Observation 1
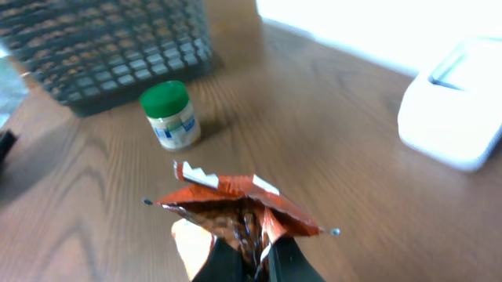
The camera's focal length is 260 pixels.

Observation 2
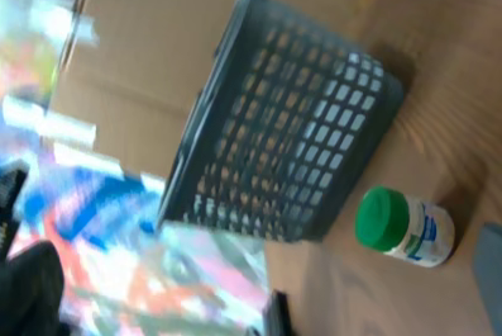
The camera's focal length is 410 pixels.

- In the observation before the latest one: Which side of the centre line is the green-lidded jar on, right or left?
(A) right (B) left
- B
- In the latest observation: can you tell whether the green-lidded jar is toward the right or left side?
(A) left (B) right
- B
